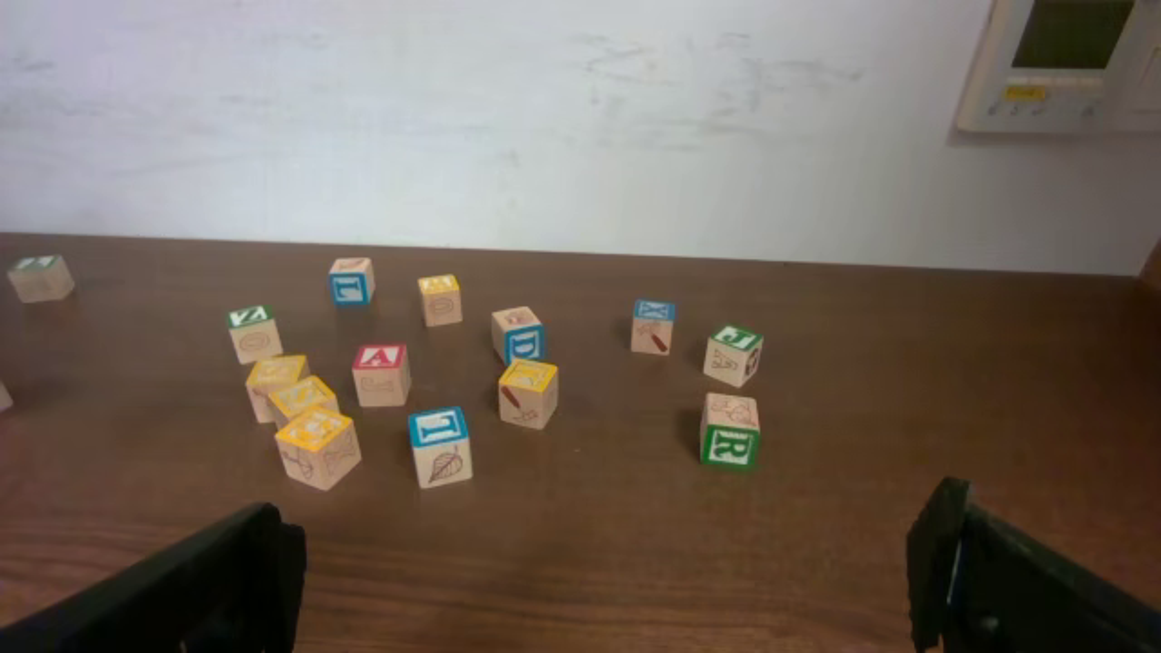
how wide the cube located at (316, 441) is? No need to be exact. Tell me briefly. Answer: Maybe 5 centimetres.
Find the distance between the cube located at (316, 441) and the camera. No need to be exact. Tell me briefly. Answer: Around 32 centimetres.
